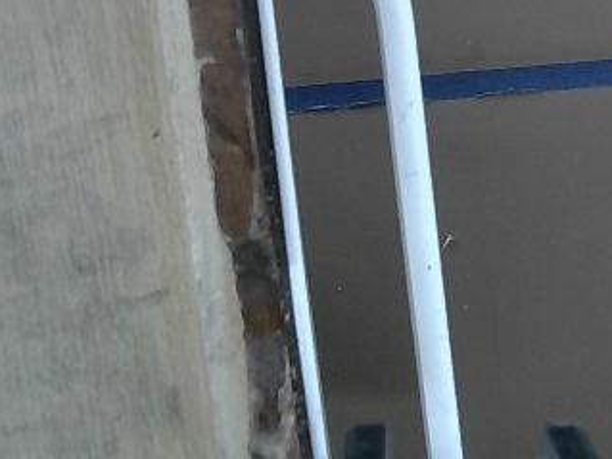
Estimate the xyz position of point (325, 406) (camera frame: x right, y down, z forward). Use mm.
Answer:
(8, 67, 348)

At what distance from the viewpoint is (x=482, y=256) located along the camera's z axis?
0.329m

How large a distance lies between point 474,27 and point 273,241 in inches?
6.71

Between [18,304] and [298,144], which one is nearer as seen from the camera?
[18,304]

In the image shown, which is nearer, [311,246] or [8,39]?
[8,39]

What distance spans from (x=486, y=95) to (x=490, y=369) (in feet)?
0.339

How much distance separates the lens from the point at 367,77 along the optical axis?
325 millimetres

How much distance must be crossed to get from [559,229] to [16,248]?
0.612ft

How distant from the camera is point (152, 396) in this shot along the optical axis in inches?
9.78

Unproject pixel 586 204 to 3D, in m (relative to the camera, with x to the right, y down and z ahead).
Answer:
(0.103, -0.009, 0.320)

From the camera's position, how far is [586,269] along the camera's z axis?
1.061ft

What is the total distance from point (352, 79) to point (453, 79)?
0.124 ft

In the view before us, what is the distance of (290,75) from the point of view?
12.99 inches

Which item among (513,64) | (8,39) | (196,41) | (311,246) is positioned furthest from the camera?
(311,246)

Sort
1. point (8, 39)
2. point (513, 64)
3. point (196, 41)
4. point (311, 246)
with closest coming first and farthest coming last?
point (196, 41)
point (8, 39)
point (513, 64)
point (311, 246)

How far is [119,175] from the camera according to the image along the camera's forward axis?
24.1cm

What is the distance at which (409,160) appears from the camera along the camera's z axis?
8.07 inches

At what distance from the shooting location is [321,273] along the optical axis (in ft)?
1.115

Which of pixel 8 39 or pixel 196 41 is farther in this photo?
pixel 8 39

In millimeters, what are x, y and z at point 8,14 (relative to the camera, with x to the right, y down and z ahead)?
(-76, -56, 234)

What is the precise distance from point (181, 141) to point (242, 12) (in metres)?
0.067

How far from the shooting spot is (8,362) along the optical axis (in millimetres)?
248

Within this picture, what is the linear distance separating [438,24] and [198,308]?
0.143 metres
